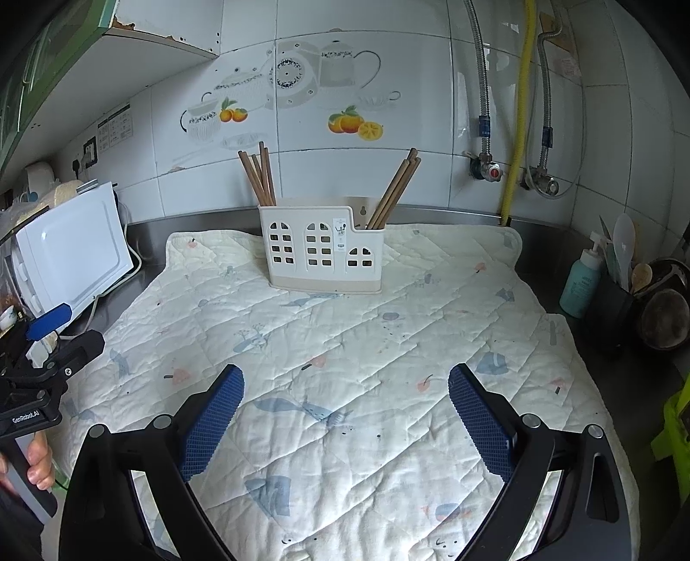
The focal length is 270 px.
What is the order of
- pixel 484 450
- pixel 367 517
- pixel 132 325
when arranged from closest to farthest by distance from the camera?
pixel 484 450
pixel 367 517
pixel 132 325

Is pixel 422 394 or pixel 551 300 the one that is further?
pixel 551 300

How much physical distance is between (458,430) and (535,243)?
0.453 meters

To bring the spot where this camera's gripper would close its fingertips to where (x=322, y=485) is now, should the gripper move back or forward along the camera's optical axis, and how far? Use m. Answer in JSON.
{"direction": "forward", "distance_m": 0.049}

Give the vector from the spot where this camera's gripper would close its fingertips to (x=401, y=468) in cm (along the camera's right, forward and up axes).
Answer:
(4.8, 5.9, -11.4)

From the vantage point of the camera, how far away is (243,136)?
434 mm

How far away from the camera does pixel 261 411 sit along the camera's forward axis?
243mm

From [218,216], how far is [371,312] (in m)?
0.382

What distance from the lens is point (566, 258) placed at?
1.446 feet

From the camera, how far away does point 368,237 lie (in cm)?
38.0

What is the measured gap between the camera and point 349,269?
1.342 feet

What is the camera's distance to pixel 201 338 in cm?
33.2

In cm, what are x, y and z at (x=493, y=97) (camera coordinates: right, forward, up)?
(28.1, 33.8, 37.0)

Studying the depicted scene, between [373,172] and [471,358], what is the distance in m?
0.362

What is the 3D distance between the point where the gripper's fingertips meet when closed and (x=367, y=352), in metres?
0.191

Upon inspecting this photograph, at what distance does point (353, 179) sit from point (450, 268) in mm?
251

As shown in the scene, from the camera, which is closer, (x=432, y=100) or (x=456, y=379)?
(x=456, y=379)

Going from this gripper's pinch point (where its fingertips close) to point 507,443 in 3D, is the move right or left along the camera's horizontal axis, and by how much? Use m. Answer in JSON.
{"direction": "right", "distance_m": 0.048}

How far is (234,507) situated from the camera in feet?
0.502

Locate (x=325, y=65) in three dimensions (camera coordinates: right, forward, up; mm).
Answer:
(-34, 349, 414)

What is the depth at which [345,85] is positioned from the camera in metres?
0.370

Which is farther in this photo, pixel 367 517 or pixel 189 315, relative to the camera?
pixel 189 315

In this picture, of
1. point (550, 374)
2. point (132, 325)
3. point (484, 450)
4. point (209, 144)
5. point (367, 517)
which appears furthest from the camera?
point (209, 144)

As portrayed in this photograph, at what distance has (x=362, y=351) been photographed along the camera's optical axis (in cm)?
31.5

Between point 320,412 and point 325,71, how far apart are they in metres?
0.532

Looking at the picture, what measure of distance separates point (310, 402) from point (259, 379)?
2.66 inches

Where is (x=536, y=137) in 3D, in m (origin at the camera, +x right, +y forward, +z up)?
(0.369, 0.342, 0.299)
